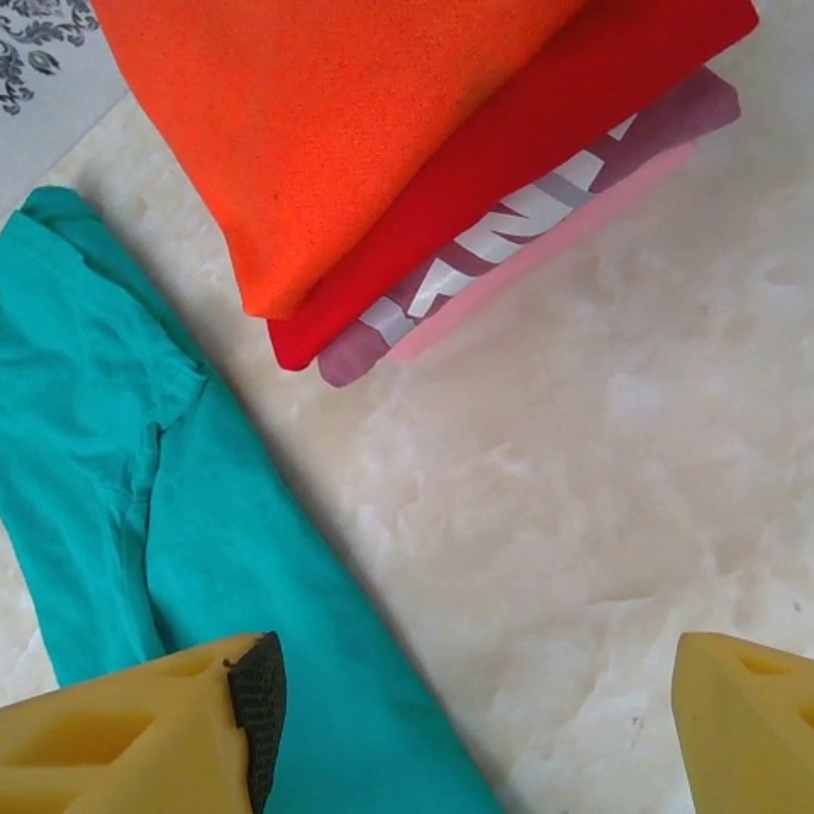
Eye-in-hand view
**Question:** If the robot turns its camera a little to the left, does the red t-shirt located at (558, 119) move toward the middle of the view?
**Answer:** No

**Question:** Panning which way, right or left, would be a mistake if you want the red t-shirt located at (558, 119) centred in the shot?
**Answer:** Left

